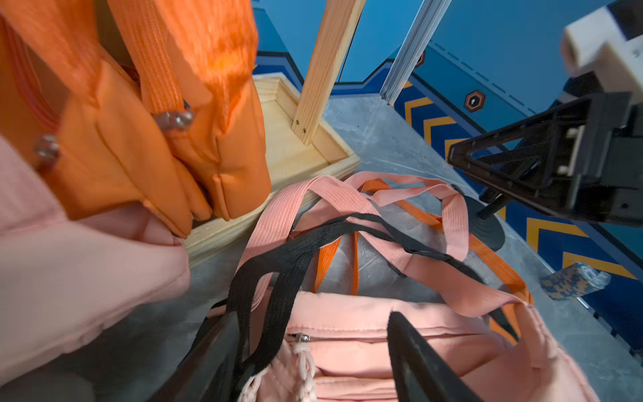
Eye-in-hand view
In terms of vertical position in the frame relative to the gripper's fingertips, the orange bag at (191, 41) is further up.
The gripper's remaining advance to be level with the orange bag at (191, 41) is 14mm.
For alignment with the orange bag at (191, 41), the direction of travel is left.
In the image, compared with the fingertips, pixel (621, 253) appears higher.
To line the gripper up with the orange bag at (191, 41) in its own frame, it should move 35mm left and 96mm up.
